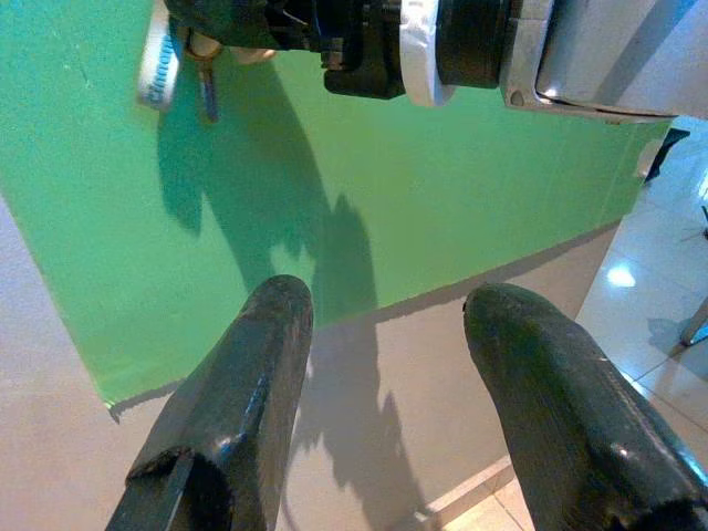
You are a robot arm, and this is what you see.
Distance of the spot at pixel (208, 430) from the lens, in m?
Answer:
0.059 m
Camera distance of the spot at pixel (61, 269), in m?
Answer:
0.235 m
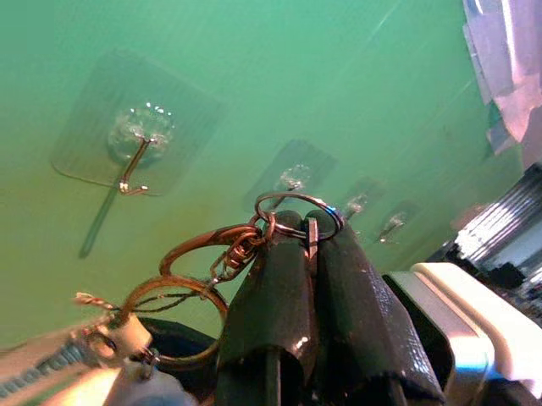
Distance of the spot at pixel (349, 277) from the lens, in m?
Answer:
0.068 m
Camera distance of the spot at pixel (336, 277), in m?
Answer:
0.069 m
